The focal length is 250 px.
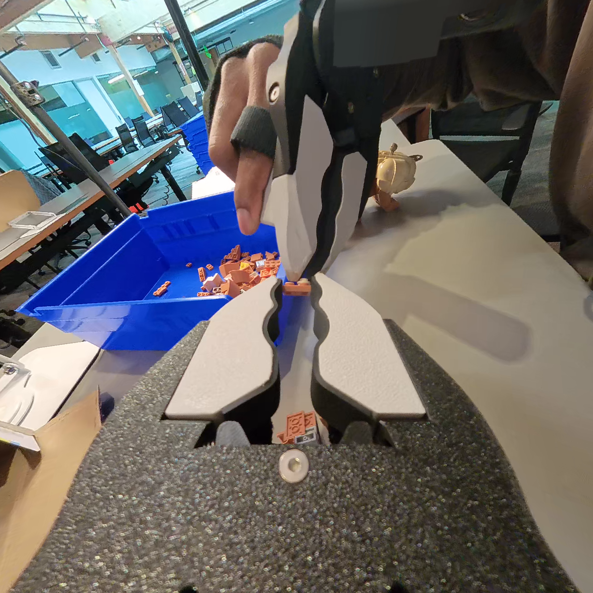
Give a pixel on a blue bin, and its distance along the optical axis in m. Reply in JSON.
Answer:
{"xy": [96, 304], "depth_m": 0.235}

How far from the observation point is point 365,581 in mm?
37

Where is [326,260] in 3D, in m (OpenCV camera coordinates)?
(0.019, -0.022, 0.151)

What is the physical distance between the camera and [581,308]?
20.6cm

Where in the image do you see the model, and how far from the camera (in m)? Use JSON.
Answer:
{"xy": [396, 173], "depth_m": 0.330}

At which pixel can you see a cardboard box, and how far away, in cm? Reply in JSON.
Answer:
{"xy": [48, 481], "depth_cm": 23.1}

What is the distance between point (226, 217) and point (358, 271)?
216 millimetres

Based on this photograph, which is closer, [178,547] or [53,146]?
[178,547]

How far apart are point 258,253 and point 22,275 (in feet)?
5.40

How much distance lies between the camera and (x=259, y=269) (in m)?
0.37

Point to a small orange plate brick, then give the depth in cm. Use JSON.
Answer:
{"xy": [296, 288], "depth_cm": 14.5}

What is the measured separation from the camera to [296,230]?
0.441 feet

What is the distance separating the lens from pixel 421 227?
1.106 feet

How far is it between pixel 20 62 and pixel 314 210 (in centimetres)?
805.8

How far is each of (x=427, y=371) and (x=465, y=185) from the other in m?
0.41

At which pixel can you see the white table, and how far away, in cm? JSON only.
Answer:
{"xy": [465, 288], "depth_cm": 25.1}

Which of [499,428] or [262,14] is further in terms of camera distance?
[262,14]

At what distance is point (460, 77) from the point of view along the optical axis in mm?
262

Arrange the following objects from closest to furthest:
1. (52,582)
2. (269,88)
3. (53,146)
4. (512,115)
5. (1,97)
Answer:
(52,582) < (269,88) < (512,115) < (53,146) < (1,97)

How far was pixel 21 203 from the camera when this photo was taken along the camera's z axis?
1440mm

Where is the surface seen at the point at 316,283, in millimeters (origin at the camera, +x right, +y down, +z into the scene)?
(9, -6, 117)

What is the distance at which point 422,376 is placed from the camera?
7.3cm
